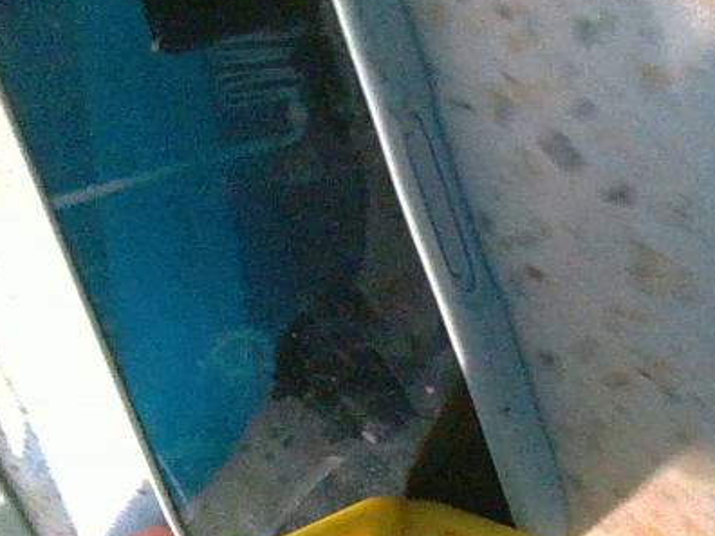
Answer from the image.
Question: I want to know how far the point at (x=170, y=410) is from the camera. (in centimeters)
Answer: 11.9

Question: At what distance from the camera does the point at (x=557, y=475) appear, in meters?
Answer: 0.088

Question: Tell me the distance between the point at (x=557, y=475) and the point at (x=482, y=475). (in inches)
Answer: 0.4

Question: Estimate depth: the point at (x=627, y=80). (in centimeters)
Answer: 7.0

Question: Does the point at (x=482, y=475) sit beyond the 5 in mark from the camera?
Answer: No

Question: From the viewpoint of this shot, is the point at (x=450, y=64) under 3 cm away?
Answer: No

